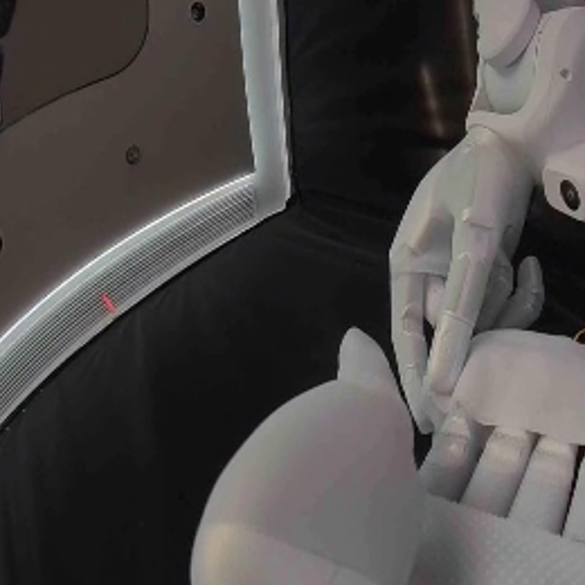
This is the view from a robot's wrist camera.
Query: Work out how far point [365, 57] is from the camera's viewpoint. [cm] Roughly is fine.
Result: 112 centimeters
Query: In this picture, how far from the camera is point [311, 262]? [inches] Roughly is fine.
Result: 47 inches
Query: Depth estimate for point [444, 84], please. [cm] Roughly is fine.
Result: 92 centimeters
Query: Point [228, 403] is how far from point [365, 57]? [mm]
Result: 1136 millimeters
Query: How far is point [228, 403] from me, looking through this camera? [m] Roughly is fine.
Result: 0.76 meters
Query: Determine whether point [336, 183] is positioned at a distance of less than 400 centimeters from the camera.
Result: yes
